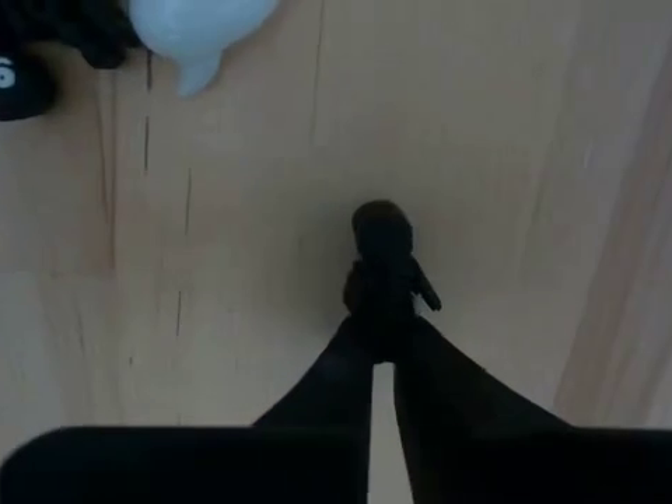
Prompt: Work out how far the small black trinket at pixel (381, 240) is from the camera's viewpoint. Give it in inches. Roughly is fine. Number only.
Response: 4

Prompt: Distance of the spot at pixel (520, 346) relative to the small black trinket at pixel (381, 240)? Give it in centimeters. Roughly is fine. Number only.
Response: 5

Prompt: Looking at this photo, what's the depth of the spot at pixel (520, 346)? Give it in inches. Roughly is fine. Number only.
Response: 4

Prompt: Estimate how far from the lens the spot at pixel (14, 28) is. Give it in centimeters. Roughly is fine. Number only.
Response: 7

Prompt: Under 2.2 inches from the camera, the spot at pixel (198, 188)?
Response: no

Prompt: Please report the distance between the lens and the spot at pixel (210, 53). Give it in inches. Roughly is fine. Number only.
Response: 3

